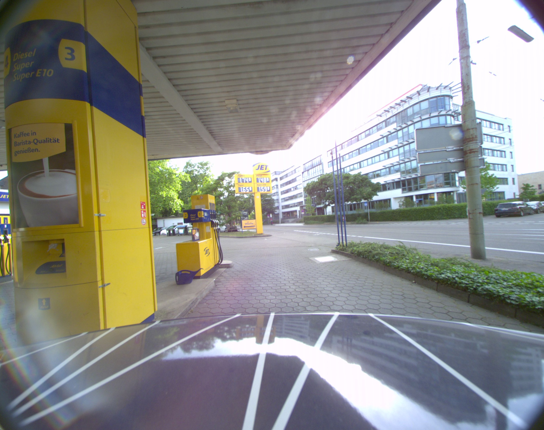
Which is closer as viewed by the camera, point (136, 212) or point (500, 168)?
point (136, 212)

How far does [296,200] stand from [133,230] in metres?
70.4

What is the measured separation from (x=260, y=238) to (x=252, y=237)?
0.99m

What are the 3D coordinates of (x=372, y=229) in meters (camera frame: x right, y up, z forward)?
(10.56, -1.29, 20.27)

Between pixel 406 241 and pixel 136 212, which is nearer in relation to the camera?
pixel 136 212

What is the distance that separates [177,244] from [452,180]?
41350 millimetres

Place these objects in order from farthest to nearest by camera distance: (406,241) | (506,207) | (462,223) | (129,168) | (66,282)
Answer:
(506,207), (462,223), (406,241), (129,168), (66,282)

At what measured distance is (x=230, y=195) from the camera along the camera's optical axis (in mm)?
25896

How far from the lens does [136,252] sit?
8.21 ft

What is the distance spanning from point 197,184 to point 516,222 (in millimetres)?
61537

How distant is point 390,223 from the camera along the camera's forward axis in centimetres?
2638

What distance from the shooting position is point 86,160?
6.40 ft

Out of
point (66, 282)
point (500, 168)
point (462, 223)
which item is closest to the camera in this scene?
point (66, 282)

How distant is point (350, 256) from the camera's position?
23.2 ft

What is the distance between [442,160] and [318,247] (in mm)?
6794

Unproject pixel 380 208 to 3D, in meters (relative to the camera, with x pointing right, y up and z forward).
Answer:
(20.56, 1.70, 36.46)

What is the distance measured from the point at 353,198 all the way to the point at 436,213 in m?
10.1

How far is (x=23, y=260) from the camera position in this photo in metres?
1.72

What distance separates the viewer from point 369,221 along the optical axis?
96.4 ft

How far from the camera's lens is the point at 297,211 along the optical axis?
233 feet

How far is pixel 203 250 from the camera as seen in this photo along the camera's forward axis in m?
4.98

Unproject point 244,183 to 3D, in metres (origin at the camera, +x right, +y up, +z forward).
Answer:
(-3.08, 3.58, 20.36)
